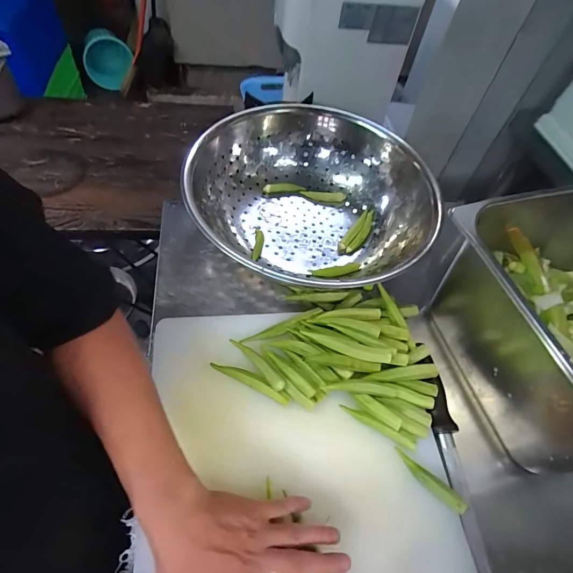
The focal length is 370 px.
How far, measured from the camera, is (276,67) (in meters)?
2.177

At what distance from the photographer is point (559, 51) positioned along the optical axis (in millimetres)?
682

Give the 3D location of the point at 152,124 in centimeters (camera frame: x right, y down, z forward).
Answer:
(-36.5, -43.9, 99.4)

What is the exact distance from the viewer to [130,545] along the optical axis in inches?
14.83

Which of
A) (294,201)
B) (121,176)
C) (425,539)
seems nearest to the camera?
(425,539)

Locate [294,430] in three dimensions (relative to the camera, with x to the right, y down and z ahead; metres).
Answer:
(0.009, 0.172, 0.436)

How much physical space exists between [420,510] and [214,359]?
11.62 inches

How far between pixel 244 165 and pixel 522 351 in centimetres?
52.1

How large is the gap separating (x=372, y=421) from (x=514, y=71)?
743 millimetres

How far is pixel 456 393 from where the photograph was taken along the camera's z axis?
54.4 cm

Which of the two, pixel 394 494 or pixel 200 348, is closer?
pixel 394 494

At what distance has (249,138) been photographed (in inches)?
26.11

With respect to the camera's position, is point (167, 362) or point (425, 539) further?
point (167, 362)

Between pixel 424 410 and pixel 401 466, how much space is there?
3.02 inches

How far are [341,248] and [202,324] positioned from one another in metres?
0.273

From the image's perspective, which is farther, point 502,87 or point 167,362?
point 502,87

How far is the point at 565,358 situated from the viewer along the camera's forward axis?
0.342 meters

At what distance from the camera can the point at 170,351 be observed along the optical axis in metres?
0.476

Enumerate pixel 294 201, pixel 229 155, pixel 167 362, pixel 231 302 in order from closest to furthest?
pixel 167 362 → pixel 231 302 → pixel 229 155 → pixel 294 201

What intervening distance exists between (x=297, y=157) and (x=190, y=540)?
614 mm

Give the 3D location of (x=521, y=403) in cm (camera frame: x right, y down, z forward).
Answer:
(28.8, 14.4, 44.8)

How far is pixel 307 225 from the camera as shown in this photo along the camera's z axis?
2.251ft

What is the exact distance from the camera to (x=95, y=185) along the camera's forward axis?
2.717 feet
